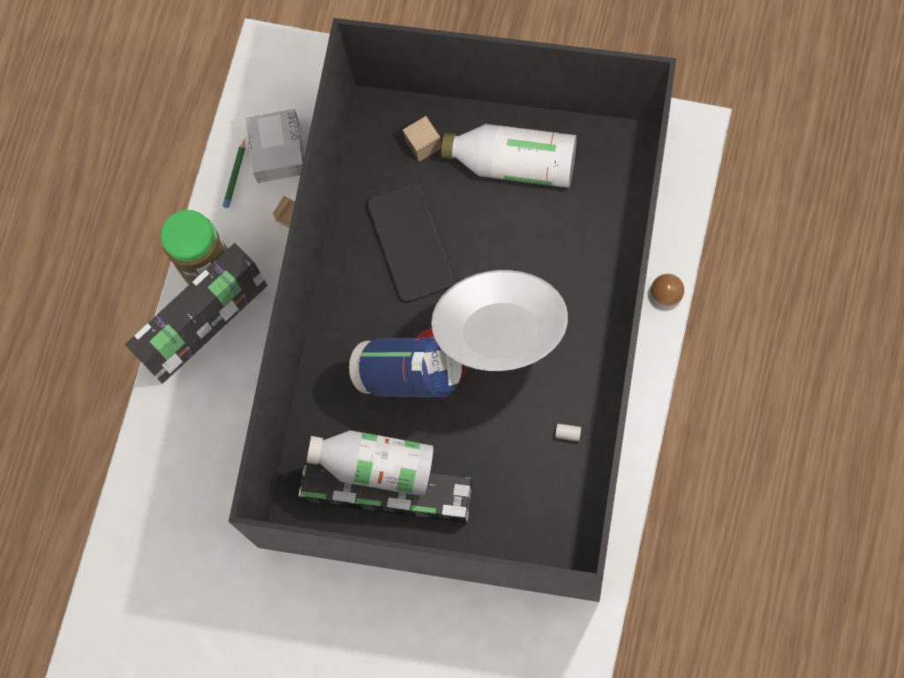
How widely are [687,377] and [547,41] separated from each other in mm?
627

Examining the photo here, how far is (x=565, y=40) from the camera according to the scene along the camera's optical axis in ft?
9.037

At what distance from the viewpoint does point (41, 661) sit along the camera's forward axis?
2.518 metres

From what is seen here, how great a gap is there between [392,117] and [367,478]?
0.489m

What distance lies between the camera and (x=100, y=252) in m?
2.707

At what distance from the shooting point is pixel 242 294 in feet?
6.409

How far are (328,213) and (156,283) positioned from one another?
2.490 ft

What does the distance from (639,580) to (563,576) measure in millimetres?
805

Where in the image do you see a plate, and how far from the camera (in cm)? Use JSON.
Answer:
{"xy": [500, 320], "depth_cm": 184.0}

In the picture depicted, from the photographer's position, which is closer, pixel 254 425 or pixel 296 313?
pixel 254 425

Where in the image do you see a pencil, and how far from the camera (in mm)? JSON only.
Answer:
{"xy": [234, 175], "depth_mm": 2031}

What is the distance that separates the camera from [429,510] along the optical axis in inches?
73.13

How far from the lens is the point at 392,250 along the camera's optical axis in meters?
1.984

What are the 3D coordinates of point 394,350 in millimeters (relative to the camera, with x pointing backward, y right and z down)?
(-1824, -65, 12)

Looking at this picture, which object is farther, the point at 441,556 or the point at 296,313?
the point at 296,313

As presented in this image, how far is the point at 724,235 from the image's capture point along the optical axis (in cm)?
263.4

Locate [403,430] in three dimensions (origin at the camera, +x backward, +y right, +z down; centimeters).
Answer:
(-192.7, -5.8, 10.8)

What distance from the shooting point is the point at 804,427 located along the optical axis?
2.534 meters

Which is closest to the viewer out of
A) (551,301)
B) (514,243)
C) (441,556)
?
(441,556)
